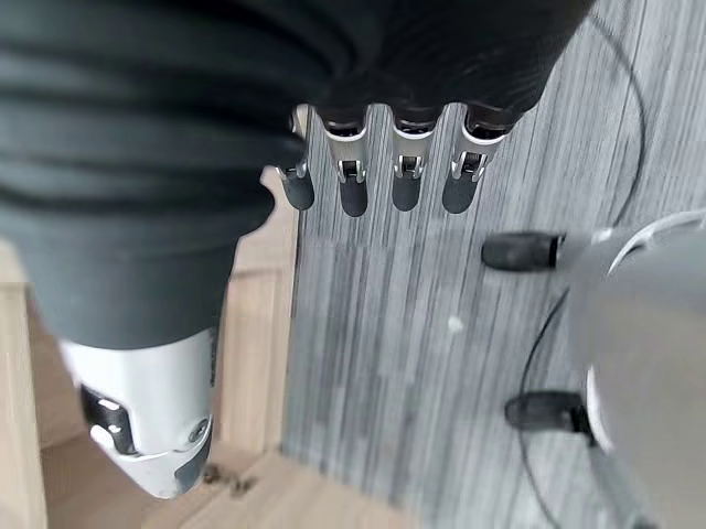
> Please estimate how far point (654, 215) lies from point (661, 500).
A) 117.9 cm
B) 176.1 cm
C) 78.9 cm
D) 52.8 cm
D
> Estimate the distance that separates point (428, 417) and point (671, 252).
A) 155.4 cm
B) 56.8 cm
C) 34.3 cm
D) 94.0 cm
B
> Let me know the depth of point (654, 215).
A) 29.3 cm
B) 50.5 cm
B
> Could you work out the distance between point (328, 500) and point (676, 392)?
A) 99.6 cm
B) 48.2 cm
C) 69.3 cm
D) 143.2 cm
C
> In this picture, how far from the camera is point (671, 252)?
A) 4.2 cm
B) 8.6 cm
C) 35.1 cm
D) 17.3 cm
D
